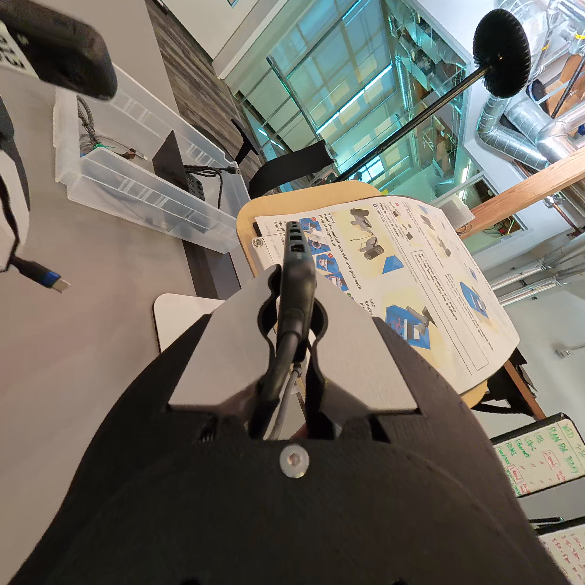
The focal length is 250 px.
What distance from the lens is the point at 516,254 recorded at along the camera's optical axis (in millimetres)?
3033

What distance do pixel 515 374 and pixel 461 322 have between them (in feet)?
3.80

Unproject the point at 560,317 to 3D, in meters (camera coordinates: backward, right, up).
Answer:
(-3.204, 3.498, -0.332)

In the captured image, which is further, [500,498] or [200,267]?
[200,267]

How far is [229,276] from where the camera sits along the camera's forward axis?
0.51 m

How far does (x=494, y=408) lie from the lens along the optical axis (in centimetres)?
143.9

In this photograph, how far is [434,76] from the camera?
397.0 centimetres

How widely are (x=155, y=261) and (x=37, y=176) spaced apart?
0.515ft

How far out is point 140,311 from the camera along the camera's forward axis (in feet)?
1.05

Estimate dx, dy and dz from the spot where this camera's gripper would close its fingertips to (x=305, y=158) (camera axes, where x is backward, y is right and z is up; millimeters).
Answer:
(-1239, 71, 746)

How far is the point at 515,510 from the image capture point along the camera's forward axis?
0.05 meters

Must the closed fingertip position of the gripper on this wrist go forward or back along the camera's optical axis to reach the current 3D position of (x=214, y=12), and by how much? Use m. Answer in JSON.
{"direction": "forward", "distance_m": 3.512}

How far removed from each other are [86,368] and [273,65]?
5.48 m

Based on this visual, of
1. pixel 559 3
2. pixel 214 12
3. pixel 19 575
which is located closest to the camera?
pixel 19 575

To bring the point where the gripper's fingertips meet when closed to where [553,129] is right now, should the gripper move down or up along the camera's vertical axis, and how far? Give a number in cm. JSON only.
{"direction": "up", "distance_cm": 139.1}

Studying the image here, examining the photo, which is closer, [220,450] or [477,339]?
[220,450]

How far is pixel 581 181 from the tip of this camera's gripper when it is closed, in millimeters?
3141

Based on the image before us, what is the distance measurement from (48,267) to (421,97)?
20.851ft

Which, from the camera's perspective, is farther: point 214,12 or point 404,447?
point 214,12

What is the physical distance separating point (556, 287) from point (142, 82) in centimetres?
470.8

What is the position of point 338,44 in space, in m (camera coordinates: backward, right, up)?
(-4.622, 0.864, 4.668)

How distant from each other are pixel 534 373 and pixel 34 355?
15.435ft

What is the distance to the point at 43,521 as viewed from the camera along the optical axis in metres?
0.18

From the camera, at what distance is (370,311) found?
30.1cm

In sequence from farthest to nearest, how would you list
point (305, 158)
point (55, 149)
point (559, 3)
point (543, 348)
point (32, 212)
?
point (543, 348), point (559, 3), point (305, 158), point (55, 149), point (32, 212)

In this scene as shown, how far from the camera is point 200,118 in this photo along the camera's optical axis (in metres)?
2.70

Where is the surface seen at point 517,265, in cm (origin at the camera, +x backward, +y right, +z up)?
(-345.1, 316.0, 38.3)
